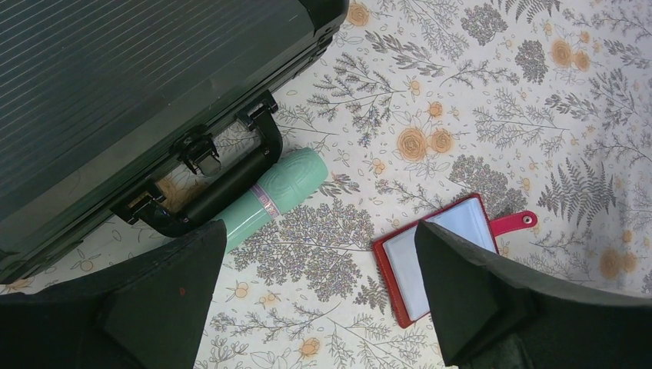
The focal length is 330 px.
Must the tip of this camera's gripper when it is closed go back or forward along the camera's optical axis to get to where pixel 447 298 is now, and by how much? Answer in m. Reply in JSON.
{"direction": "back", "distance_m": 0.037}

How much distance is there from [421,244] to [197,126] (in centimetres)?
17.6

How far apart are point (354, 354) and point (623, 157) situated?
1.642 feet

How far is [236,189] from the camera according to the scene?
0.300 metres

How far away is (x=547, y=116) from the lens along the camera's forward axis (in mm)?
455

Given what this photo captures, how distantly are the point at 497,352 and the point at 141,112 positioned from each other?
0.213 meters

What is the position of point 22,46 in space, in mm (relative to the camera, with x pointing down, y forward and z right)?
(-80, 185, -172)

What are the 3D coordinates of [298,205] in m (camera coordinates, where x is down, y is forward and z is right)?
(0.018, 0.341, -0.030)

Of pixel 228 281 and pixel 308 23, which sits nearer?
pixel 308 23

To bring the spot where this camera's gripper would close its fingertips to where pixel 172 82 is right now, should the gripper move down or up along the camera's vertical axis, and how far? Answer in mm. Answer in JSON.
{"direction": "up", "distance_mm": 84}

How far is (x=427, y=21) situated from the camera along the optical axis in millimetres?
401

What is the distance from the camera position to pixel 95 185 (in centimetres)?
19.3

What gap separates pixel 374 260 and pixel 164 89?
0.263m

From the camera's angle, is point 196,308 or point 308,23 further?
point 308,23

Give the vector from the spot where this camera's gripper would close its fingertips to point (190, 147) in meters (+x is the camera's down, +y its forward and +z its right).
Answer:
(-0.047, 0.087, -0.096)

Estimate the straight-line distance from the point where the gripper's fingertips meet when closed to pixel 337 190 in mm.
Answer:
206

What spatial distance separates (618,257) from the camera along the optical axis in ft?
1.596

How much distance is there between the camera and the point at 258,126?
0.957 feet

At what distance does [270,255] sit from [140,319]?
0.828 feet

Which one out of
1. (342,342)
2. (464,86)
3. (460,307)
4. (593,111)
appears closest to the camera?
(460,307)

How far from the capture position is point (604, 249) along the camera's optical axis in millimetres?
478

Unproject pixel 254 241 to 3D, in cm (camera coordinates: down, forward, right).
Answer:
(5.3, 32.6, -7.2)

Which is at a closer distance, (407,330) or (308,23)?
(308,23)

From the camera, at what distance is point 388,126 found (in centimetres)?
37.7

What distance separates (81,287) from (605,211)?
2.034ft

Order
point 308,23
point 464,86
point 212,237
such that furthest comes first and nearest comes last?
point 464,86 > point 308,23 > point 212,237

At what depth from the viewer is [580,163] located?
47.1 cm
